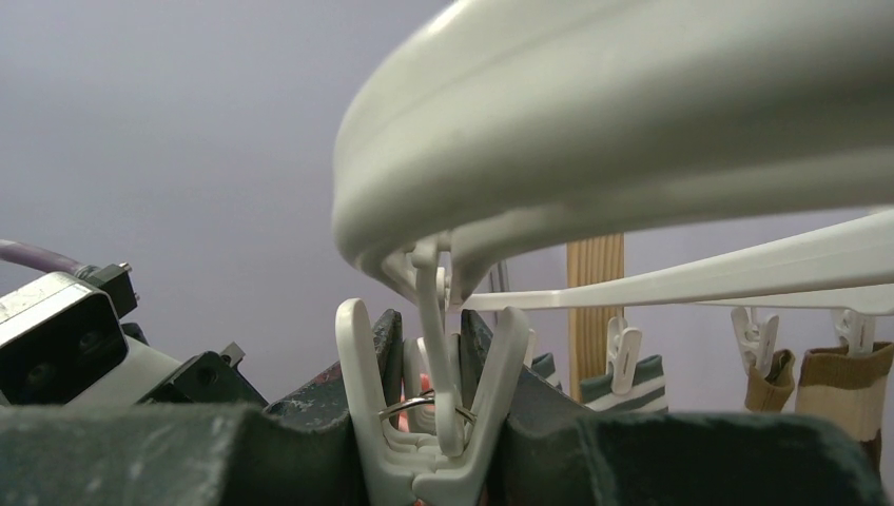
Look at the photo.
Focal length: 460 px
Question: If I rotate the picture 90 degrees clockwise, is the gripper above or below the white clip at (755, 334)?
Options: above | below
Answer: above

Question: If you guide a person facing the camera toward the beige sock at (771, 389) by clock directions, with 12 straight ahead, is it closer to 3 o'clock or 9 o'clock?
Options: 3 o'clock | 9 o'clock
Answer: 9 o'clock

